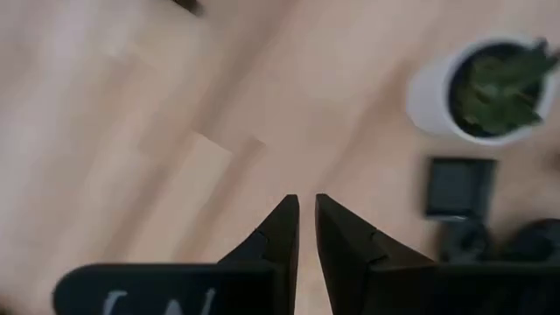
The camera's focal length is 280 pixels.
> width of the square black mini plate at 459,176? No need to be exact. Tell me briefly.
The width of the square black mini plate at 459,176 is 2 inches.
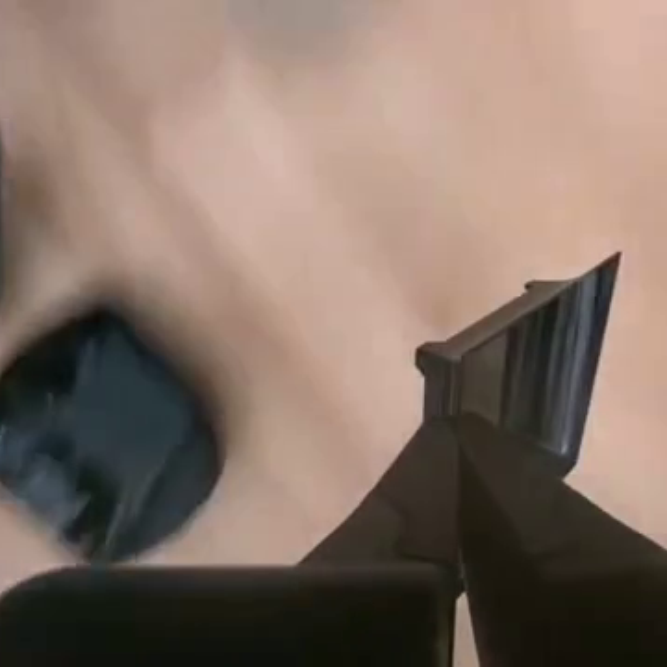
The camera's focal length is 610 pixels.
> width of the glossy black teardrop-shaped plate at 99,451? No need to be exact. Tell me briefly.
The width of the glossy black teardrop-shaped plate at 99,451 is 3 inches.
